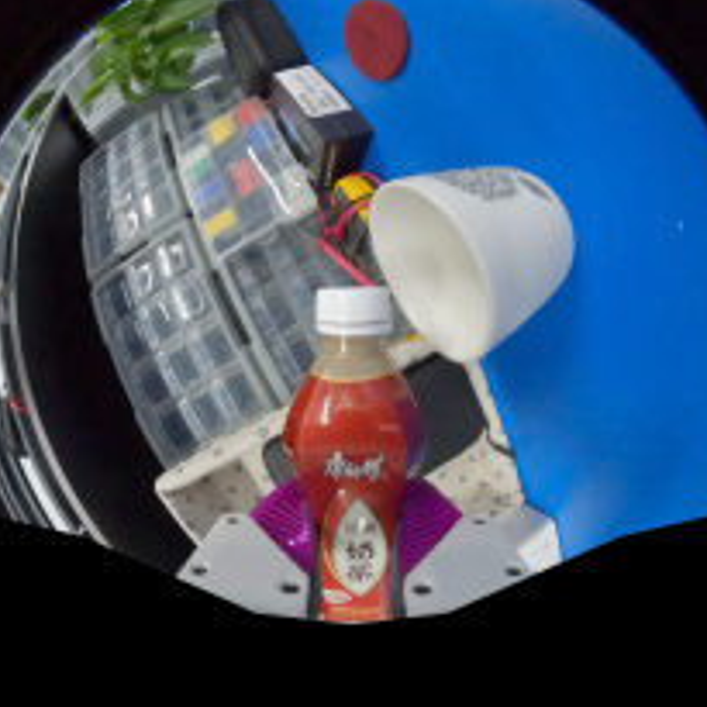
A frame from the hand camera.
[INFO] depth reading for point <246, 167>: 27.6 cm
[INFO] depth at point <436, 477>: 36.6 cm
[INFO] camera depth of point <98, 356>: 34.5 cm
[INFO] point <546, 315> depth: 17.1 cm
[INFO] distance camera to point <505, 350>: 23.6 cm
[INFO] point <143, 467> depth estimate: 34.9 cm
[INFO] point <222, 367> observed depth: 33.2 cm
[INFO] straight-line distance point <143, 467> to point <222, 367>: 23.0 cm
